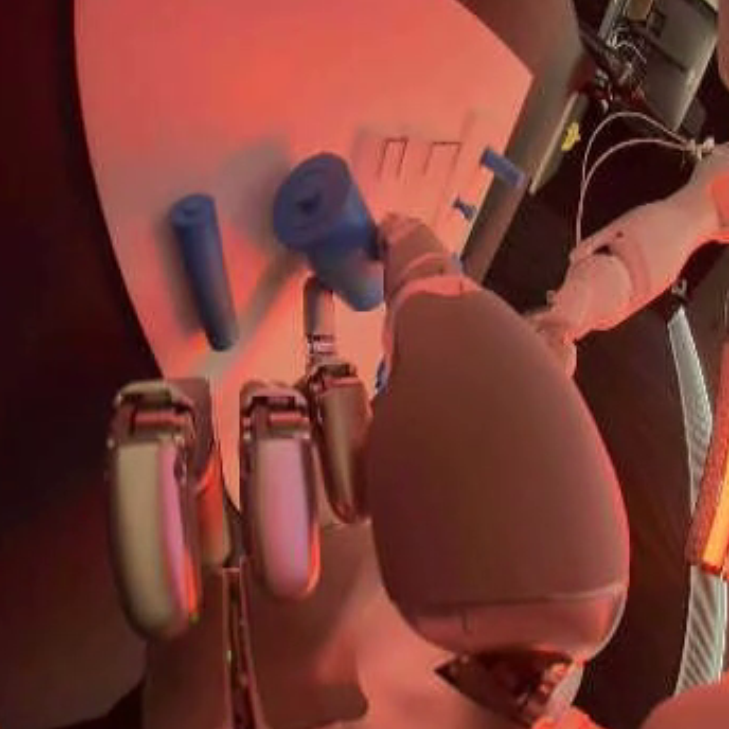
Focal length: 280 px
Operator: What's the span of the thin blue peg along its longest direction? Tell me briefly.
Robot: around 4.9 cm
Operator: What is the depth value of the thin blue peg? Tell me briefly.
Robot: Around 7.7 cm.
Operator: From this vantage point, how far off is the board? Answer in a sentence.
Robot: It's 6.7 cm away.
